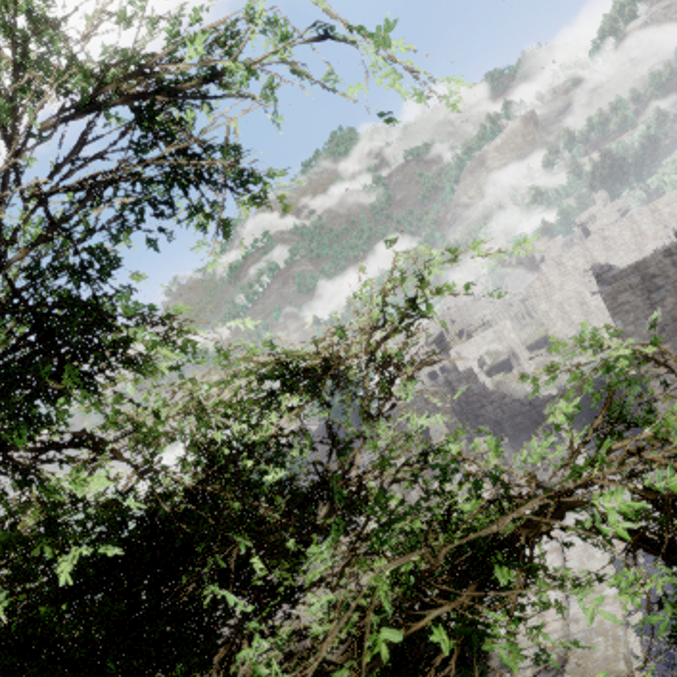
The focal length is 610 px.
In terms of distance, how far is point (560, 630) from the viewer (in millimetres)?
15280

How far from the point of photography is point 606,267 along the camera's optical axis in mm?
23705

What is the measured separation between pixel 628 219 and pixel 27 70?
236ft

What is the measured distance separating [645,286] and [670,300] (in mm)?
923

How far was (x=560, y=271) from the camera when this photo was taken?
229 feet

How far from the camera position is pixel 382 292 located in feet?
15.5

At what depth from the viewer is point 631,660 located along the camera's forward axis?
13.0 meters

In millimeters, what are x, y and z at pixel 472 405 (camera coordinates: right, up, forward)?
(7334, -3878, 34068)

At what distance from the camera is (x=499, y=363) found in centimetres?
8072

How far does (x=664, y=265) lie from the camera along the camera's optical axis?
21809 mm

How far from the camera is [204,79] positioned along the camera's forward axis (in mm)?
2620

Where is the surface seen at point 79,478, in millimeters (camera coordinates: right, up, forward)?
(-900, -491, 2045)

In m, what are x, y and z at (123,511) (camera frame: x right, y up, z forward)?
(-2.00, -1.62, 5.45)

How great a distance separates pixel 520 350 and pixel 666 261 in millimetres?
51530

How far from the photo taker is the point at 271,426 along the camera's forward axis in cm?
547
